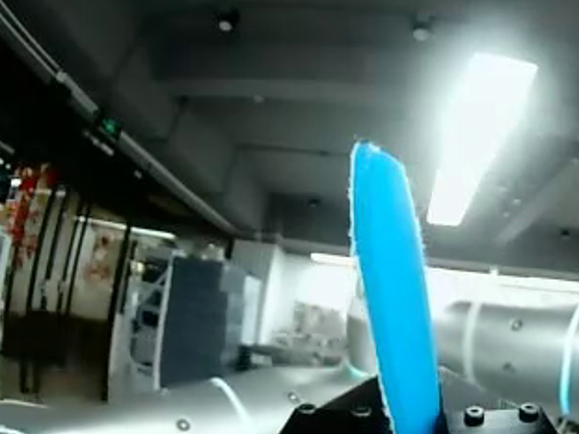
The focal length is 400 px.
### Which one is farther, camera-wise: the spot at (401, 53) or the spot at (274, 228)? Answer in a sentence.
Depth comparison of the spot at (401, 53) and the spot at (274, 228): the farther is the spot at (274, 228).

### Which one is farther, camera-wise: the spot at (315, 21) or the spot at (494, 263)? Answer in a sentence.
Depth comparison of the spot at (315, 21) and the spot at (494, 263): the farther is the spot at (494, 263).

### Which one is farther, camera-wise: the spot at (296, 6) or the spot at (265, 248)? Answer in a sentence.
Depth comparison of the spot at (296, 6) and the spot at (265, 248): the farther is the spot at (265, 248).

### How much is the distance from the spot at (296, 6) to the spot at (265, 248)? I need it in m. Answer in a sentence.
The direct distance between the spot at (296, 6) and the spot at (265, 248) works out to 3.20 metres.

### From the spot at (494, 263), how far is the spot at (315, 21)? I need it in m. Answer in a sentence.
The distance separating the spot at (494, 263) and the spot at (315, 21) is roughly 3.27 metres.

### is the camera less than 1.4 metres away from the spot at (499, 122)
no

